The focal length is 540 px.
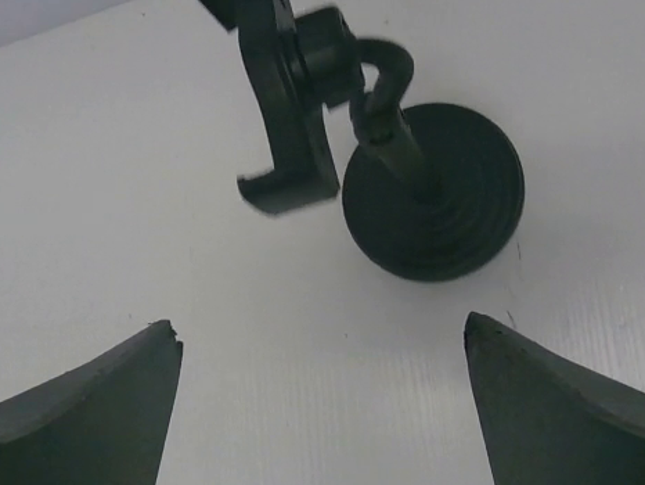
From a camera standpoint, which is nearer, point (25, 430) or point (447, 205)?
point (25, 430)

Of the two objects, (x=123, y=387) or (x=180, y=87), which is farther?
(x=180, y=87)

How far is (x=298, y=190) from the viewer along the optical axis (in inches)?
5.98

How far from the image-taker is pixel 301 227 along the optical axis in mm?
375

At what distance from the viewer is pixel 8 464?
6.9 cm

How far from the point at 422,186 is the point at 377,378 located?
0.421 ft

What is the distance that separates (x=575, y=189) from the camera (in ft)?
1.043

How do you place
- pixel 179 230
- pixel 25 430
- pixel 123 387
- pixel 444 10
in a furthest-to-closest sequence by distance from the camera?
pixel 179 230 → pixel 444 10 → pixel 123 387 → pixel 25 430

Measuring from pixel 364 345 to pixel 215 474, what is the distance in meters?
0.144

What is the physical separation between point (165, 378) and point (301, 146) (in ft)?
0.230

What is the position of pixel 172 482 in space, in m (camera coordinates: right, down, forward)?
(-0.109, 0.175, 0.385)

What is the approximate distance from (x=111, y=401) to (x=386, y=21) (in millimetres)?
336

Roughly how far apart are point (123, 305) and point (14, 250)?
12.7cm

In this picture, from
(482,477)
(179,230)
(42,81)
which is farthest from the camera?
(42,81)

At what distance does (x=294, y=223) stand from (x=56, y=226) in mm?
216

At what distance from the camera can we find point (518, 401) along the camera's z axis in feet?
0.351

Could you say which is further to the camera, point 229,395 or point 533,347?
point 229,395

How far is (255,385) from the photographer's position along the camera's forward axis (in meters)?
0.372

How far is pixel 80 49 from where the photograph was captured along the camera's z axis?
46.3 centimetres

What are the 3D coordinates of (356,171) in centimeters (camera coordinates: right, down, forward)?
(2.2, -4.6, 35.5)

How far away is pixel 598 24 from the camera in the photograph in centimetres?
32.5

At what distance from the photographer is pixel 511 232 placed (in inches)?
12.60

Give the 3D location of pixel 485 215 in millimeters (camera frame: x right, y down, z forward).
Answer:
(96, -16, 320)
